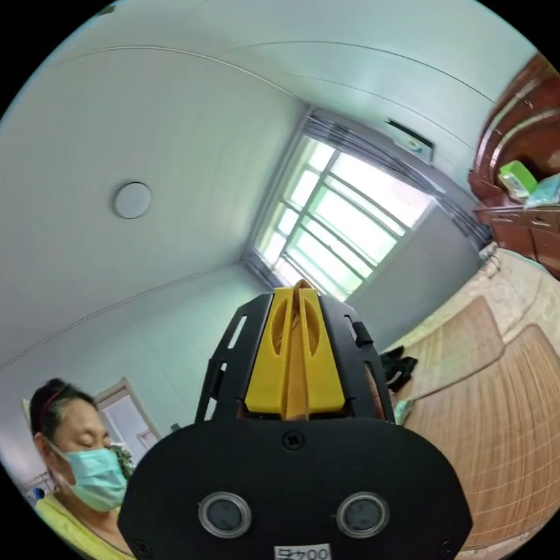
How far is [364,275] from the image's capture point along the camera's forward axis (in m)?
2.870

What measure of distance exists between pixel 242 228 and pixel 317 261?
158.8 cm

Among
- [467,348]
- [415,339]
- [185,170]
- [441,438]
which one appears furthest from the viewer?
[185,170]

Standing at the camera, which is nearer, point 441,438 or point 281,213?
point 441,438

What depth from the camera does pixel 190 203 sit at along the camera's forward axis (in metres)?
2.468

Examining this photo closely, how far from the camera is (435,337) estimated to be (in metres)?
1.227

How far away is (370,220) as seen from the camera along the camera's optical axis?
2578mm

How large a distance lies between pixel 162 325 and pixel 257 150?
305.7 centimetres

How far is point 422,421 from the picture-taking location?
2.191ft

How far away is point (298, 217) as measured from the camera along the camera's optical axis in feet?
10.959

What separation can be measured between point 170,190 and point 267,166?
158.1cm

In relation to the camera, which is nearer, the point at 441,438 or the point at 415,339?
the point at 441,438

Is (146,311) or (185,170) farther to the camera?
(146,311)

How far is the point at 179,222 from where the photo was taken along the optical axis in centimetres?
256.7

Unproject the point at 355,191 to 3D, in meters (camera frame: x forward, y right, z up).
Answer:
(2.575, 1.097, 1.342)

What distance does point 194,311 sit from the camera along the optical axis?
3194 mm

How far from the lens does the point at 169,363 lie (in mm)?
2443

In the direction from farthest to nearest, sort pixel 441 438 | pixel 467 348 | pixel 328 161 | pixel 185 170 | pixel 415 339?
pixel 328 161, pixel 185 170, pixel 415 339, pixel 467 348, pixel 441 438

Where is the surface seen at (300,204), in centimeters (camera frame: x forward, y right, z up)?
(329.9, 35.4, 135.6)

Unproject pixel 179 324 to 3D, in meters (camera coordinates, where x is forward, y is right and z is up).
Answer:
(2.911, -1.689, -0.708)

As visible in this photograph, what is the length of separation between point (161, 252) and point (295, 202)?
241.4 cm

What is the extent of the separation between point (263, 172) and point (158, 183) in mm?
1670

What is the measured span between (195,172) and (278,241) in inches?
84.68
